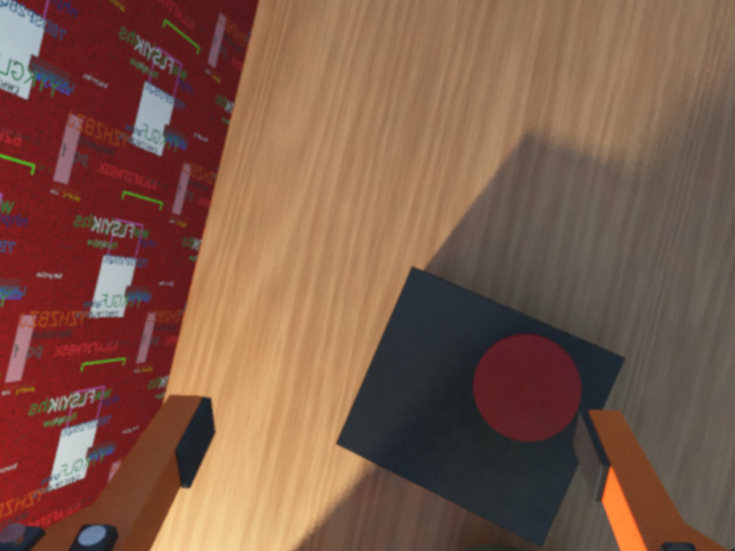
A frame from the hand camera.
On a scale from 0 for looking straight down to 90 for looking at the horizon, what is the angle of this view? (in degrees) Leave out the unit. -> 15
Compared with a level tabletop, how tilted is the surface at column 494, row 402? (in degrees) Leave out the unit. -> 0
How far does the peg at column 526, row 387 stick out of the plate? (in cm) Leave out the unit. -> 1.1
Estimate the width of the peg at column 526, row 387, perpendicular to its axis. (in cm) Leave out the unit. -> 4.9
